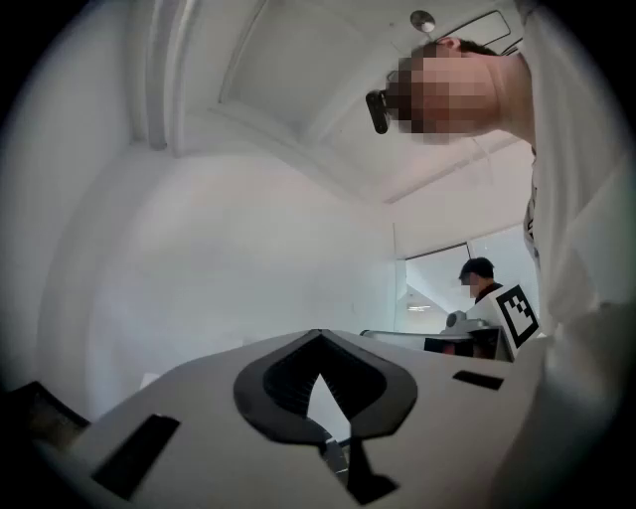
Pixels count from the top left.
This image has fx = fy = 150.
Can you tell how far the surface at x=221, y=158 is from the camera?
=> 0.92 m
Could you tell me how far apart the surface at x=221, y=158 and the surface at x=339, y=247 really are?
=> 1.24 m
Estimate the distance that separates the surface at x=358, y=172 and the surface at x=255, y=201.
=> 1.70 m
